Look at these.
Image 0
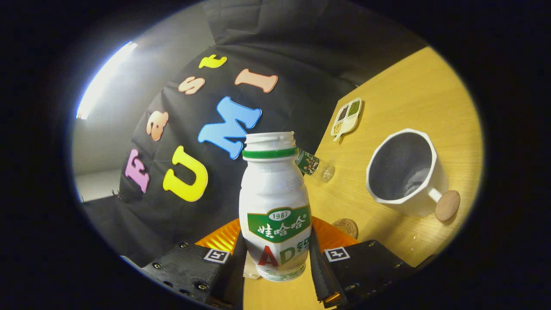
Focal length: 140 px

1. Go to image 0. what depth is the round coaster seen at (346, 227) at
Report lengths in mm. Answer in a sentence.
In camera coordinates, the round coaster seen at (346, 227) has a depth of 174 mm.
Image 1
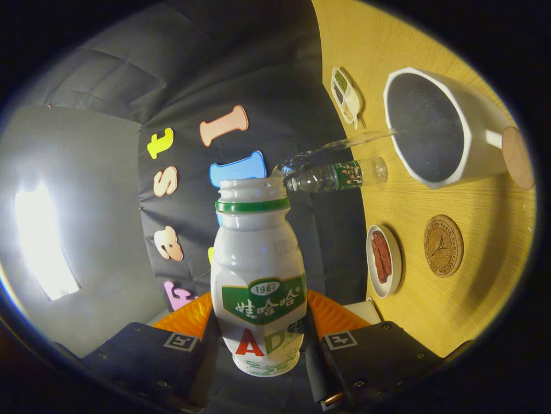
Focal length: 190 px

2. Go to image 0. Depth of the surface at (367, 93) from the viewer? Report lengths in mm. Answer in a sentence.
The surface at (367, 93) lies at roughly 372 mm from the camera.
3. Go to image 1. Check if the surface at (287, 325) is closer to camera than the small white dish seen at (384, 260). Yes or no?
Yes.
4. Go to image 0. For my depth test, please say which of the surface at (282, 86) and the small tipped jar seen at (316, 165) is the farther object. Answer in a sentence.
Depth comparison of the surface at (282, 86) and the small tipped jar seen at (316, 165): the farther is the surface at (282, 86).
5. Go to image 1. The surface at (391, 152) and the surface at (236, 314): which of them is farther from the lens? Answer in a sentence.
Of the surface at (391, 152) and the surface at (236, 314), the more remote from the camera is the surface at (391, 152).
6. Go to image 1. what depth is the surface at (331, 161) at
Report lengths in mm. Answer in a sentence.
The surface at (331, 161) lies at roughly 706 mm from the camera.
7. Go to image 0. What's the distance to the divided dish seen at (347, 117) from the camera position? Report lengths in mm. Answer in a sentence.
The photo places the divided dish seen at (347, 117) at a depth of 455 mm.
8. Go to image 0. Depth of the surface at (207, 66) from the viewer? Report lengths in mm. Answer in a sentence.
The photo places the surface at (207, 66) at a depth of 712 mm.
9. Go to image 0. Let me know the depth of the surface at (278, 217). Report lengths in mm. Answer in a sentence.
By my estimate, the surface at (278, 217) is 81 mm from the camera.
